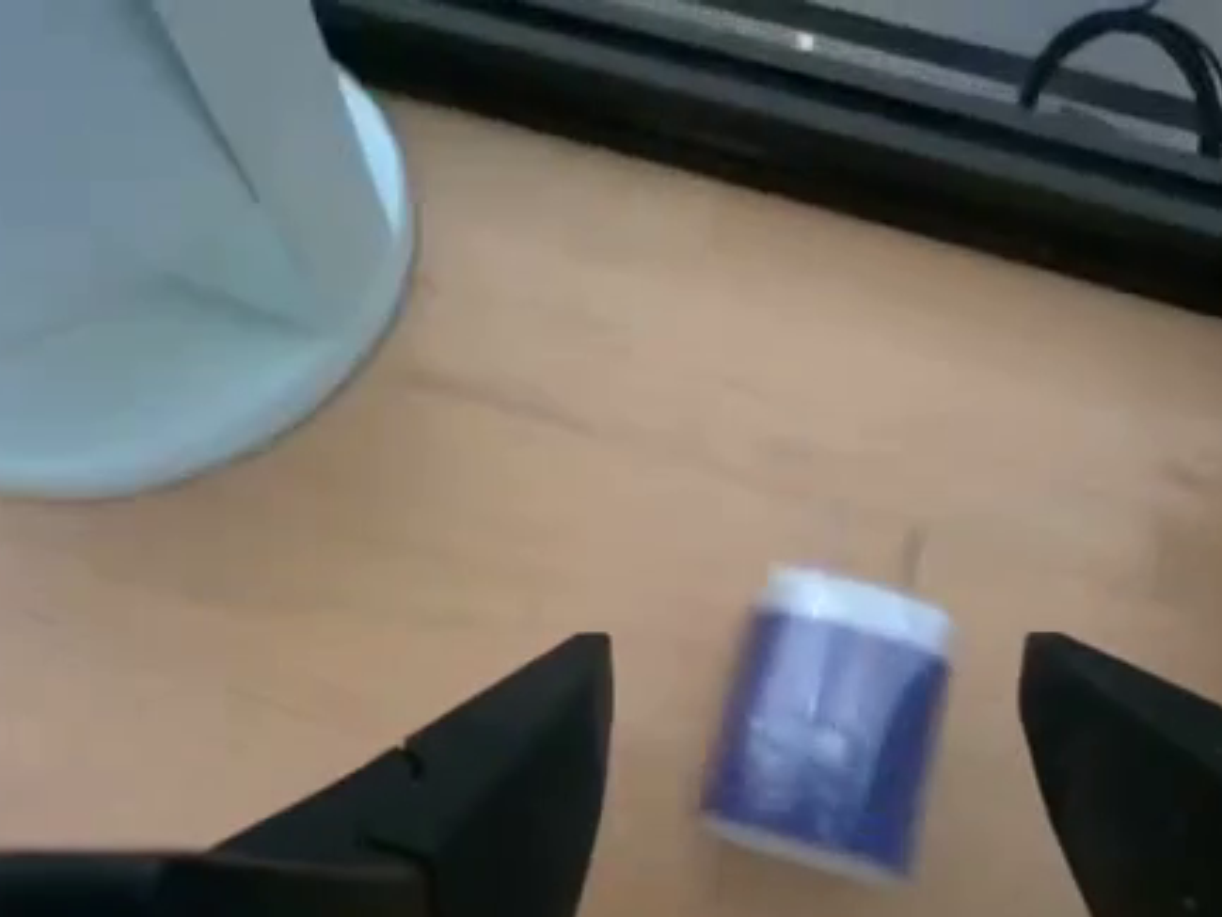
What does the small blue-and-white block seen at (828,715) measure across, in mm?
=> About 30 millimetres, judging by the image.
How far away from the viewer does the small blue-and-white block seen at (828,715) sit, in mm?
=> The camera is 120 millimetres from the small blue-and-white block seen at (828,715).
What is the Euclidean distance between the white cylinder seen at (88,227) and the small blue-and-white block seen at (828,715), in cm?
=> The distance is about 10.9 centimetres.
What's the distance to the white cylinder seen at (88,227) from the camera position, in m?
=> Somewhere near 0.110 metres.
